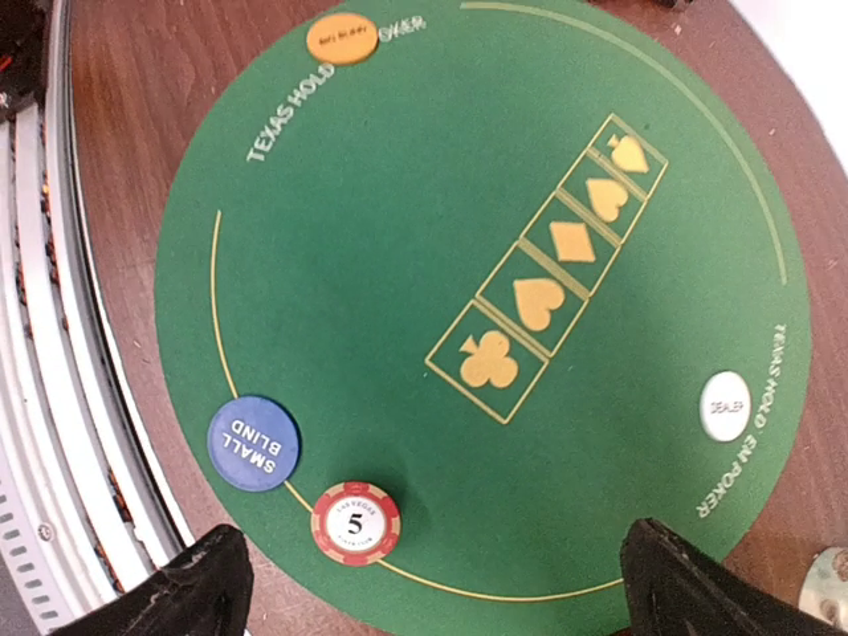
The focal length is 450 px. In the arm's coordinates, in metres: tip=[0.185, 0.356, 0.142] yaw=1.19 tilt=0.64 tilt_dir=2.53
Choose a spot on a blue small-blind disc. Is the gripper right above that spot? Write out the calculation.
Blue small-blind disc: at (255, 443)
Going straight down, the gripper lands at: (393, 479)
Error right in the picture ≈ -0.070 m
Error up in the picture ≈ 0.017 m
Picture right, in the arm's axes = (cos(yaw), sin(yaw)) = (cos(1.19), sin(1.19)) = (0.372, 0.928)
Picture up, in the arm's axes = (-sin(yaw), cos(yaw)) = (-0.928, 0.372)
Move = error right · picture right + error up · picture up = -0.070 · (0.372, 0.928) + 0.017 · (-0.928, 0.372) = (-0.042, -0.059) m
Target = tip + move = (0.185, 0.356) + (-0.042, -0.059) = (0.143, 0.297) m
Distance to move = √((-0.042)² + (-0.059)²) = 0.072 m
Lined up (within 0.02 m)? 0.072 ≥ 0.02, so no
